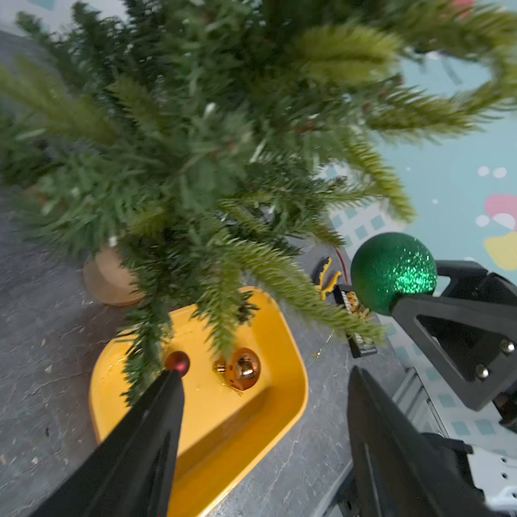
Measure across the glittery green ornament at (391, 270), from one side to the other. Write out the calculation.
Physical span ≈ 4.4 cm
Edges: (373, 236), (404, 294)
Span in pixels = √((404 - 373)² + (294 - 236)²) = 66 px
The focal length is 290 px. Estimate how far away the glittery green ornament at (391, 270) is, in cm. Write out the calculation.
Distance = focal length × physical span / span in pixels = 290 × 4.4 / 66 = 19.3 cm
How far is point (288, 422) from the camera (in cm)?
34.4
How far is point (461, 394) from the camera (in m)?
0.179
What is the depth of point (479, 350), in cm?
18.1
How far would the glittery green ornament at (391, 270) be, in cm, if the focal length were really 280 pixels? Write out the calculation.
Distance = focal length × physical span / span in pixels = 280 × 4.4 / 66 = 18.7 cm
